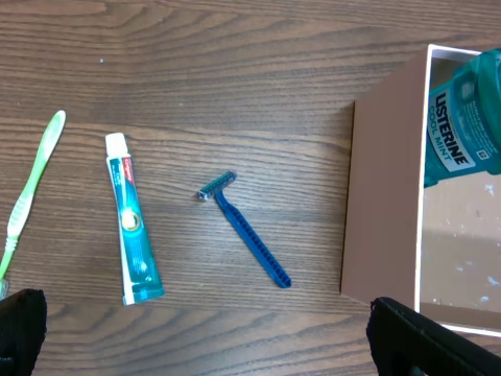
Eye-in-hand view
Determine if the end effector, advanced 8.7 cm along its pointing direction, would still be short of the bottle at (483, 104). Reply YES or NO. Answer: YES.
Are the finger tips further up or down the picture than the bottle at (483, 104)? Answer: Down.
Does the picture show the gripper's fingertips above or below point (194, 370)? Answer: Above.
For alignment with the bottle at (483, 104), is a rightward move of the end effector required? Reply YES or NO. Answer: YES.
